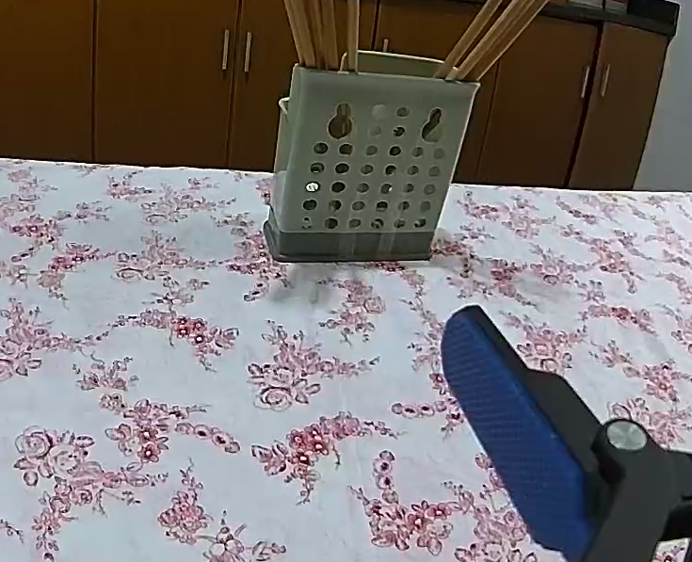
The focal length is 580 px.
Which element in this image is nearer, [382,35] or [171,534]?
[171,534]

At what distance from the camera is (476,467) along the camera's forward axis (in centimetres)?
28.2

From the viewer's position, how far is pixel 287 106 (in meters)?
0.379

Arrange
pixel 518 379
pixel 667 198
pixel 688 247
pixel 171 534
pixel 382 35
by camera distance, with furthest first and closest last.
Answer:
pixel 382 35 > pixel 667 198 > pixel 688 247 > pixel 171 534 > pixel 518 379

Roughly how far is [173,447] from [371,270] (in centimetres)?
21.0

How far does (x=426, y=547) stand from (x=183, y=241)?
275mm

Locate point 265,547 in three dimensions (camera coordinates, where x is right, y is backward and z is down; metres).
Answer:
(-0.026, -0.223, 0.112)

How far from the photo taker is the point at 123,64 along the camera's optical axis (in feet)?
4.347

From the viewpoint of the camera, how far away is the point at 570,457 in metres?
0.082

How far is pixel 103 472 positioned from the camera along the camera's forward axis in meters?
0.232

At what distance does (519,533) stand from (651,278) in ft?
1.070

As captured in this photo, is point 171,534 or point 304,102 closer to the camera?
point 171,534

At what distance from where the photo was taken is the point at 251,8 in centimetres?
133.5

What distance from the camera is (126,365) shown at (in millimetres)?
292

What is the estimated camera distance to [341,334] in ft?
1.155

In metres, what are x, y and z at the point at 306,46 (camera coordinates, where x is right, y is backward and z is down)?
(-0.020, -0.322, -0.137)

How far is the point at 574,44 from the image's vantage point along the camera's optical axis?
1638 millimetres

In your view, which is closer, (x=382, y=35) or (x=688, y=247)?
(x=688, y=247)

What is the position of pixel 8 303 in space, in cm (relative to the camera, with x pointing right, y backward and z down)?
(-19.7, -30.5, 2.1)

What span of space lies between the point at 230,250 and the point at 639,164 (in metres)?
2.013

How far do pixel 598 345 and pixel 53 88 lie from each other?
141.7cm

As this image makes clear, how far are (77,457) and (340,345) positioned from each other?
164 millimetres

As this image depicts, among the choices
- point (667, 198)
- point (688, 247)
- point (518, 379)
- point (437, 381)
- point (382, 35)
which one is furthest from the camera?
point (382, 35)
